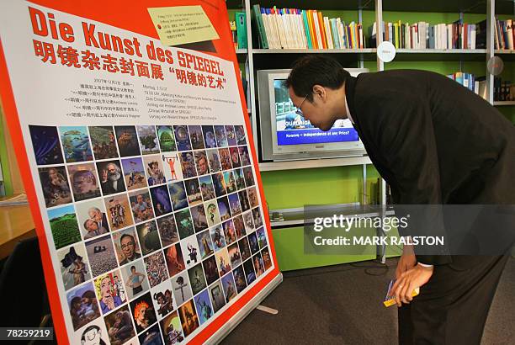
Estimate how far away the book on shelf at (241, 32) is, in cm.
234.4
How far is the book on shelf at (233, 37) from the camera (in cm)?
238.1
